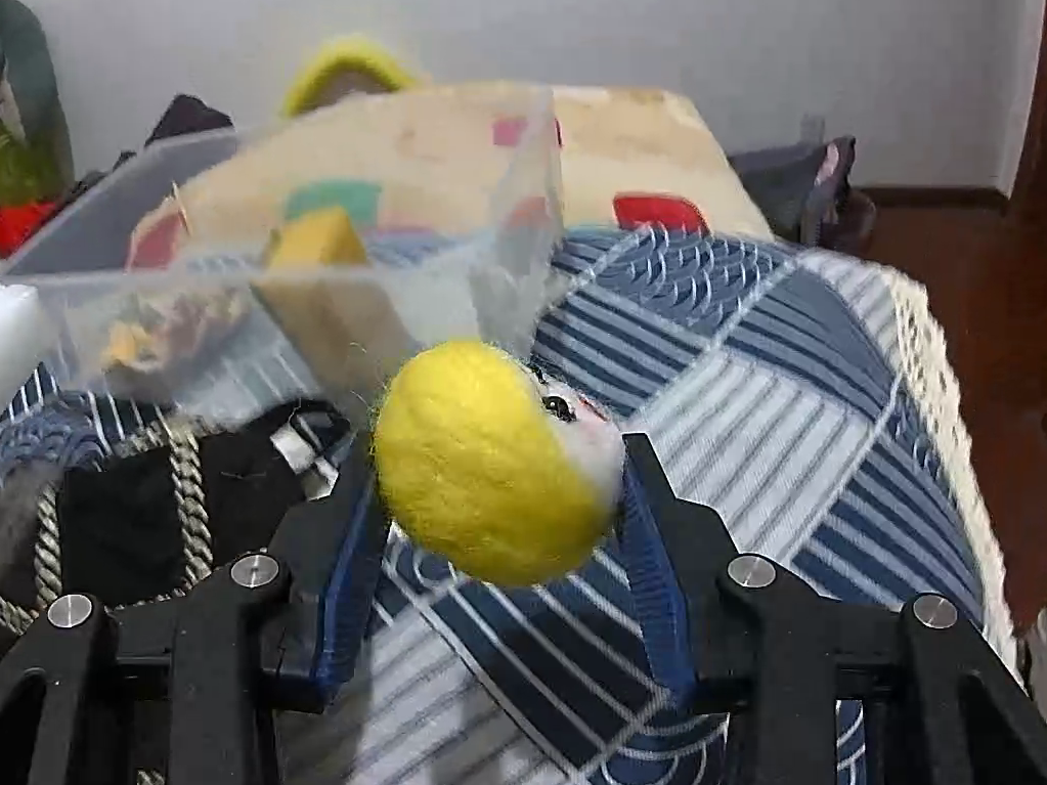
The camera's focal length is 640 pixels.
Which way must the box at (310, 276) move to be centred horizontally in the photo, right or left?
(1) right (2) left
(1) right
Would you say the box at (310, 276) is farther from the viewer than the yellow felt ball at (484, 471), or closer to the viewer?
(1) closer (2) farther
(2) farther
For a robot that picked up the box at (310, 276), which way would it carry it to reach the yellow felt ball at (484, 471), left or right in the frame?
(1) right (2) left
(1) right
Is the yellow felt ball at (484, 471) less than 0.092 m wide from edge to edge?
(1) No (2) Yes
(2) Yes
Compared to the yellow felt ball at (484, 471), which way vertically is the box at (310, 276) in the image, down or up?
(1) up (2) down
(1) up
